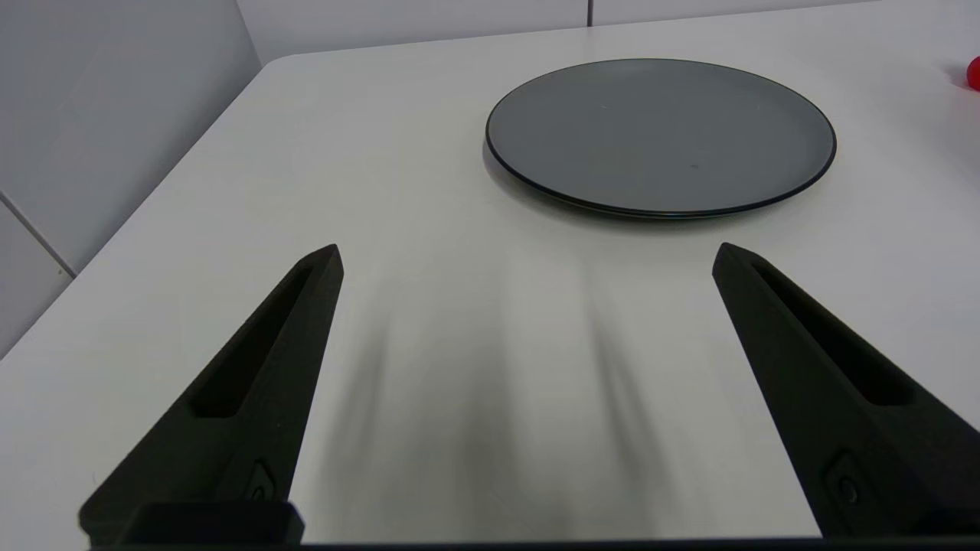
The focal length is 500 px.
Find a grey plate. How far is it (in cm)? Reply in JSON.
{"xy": [658, 138], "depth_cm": 34.9}
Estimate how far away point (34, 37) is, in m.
0.29
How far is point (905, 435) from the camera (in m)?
0.07
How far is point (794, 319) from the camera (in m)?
0.09
